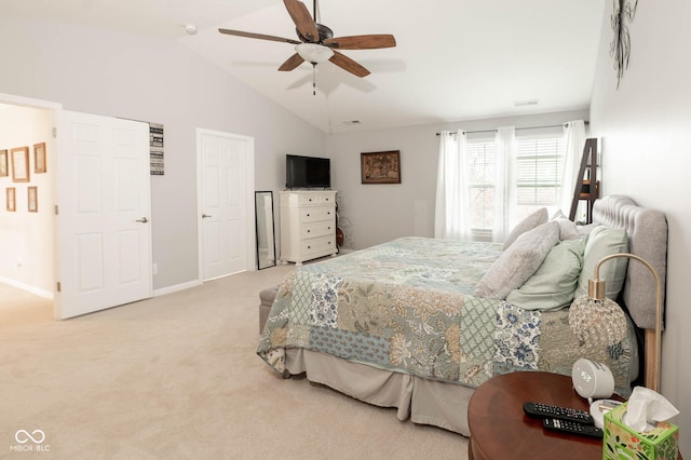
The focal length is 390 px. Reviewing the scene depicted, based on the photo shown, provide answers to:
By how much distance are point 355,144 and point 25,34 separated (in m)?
4.79

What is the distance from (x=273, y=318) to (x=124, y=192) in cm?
273

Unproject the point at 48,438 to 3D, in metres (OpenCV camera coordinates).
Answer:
(-1.46, 1.02, 1.89)

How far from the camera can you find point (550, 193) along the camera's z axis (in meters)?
5.60

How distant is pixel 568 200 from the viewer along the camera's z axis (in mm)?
5273

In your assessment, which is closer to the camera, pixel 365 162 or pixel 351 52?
pixel 351 52

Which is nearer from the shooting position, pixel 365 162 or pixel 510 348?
pixel 510 348

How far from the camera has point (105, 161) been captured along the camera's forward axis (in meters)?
3.96

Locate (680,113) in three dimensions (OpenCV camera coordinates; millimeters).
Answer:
(1100, -381, 1268)

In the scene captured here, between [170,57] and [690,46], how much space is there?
4.82 metres

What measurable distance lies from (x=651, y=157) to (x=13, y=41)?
15.3 ft

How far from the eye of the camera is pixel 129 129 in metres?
4.14

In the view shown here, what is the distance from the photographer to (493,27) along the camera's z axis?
385 centimetres

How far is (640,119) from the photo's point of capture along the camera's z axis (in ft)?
6.25

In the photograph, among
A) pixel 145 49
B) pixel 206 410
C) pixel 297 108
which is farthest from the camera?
pixel 297 108

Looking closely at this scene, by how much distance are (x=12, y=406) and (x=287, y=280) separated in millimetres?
1674

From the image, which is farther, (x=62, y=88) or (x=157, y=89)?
(x=157, y=89)

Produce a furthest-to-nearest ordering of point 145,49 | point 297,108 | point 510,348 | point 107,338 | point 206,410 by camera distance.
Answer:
1. point 297,108
2. point 145,49
3. point 107,338
4. point 206,410
5. point 510,348

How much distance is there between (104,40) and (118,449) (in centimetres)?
387

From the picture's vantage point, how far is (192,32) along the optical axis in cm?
425

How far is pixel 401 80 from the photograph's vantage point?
5070 millimetres

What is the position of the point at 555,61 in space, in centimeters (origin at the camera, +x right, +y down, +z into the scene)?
(234, -188, 430)

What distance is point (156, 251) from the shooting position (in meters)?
4.50
